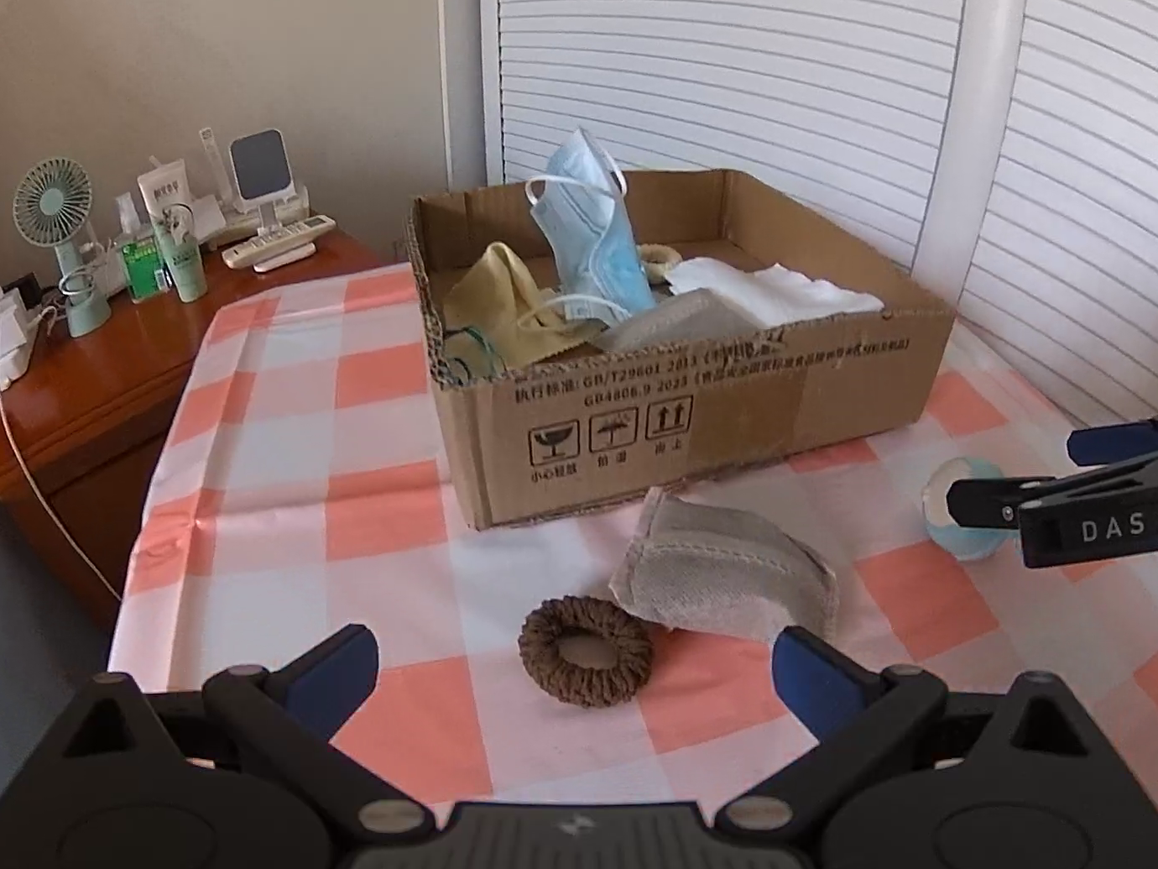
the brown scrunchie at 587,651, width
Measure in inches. 1.8 in
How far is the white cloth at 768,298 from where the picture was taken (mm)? 345 mm
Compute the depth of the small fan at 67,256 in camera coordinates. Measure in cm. 49.6 cm
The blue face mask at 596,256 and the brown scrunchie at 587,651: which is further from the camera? The blue face mask
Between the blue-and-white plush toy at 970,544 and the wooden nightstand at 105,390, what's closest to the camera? The blue-and-white plush toy
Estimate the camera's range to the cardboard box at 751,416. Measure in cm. 26.5 cm
